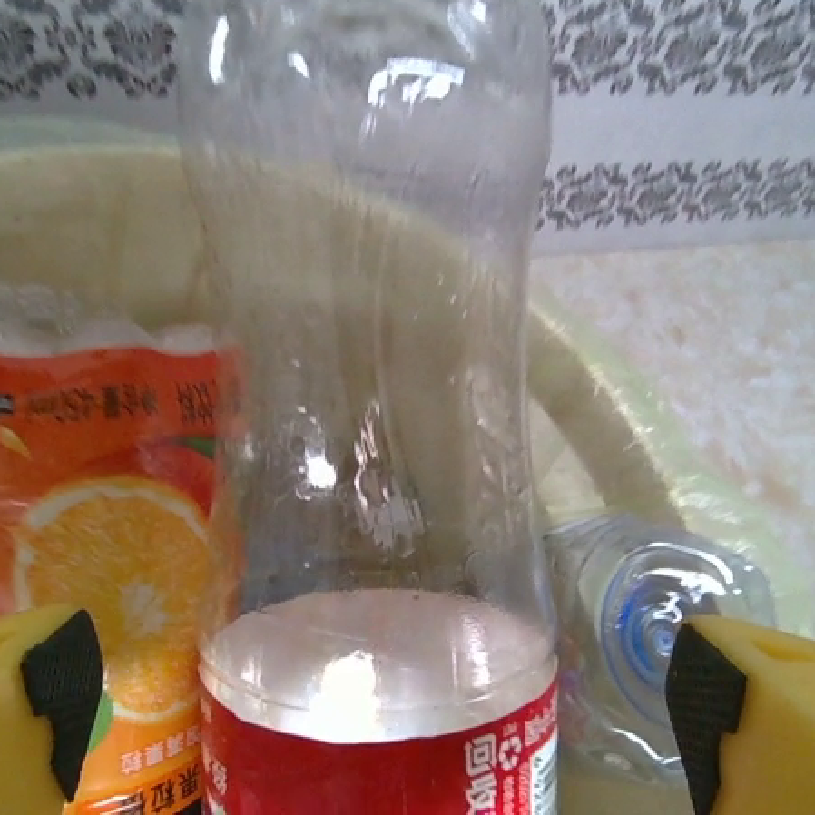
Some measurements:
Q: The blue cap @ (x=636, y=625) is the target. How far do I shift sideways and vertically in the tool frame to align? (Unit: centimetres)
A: Right by 4.8 cm and down by 2.8 cm
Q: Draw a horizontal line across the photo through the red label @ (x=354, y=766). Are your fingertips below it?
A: No
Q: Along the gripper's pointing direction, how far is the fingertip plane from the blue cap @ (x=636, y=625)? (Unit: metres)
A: 0.032 m
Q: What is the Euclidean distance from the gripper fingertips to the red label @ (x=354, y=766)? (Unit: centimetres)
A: 1.9 cm
